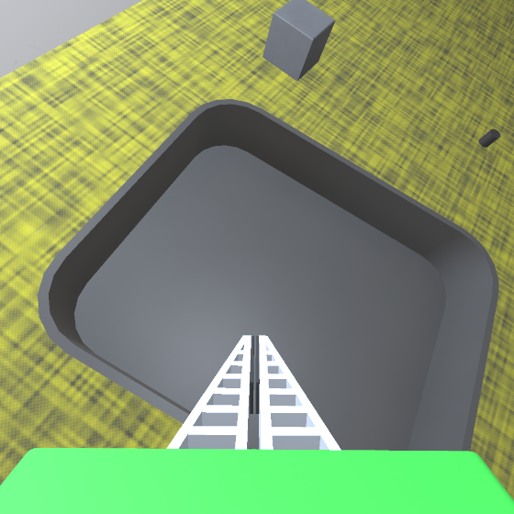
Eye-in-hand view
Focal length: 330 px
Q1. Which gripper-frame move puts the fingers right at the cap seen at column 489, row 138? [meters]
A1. 0.292 metres to the right; 0.114 metres up; 0.299 metres forward.

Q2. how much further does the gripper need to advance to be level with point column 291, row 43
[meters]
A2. ~0.277 metres.

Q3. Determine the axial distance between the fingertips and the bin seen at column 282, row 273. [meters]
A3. ~0.142 metres.

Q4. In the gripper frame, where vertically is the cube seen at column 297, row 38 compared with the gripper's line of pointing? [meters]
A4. 0.214 metres up.

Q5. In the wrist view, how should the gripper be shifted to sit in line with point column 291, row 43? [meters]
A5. 0.039 metres to the right; 0.211 metres up.

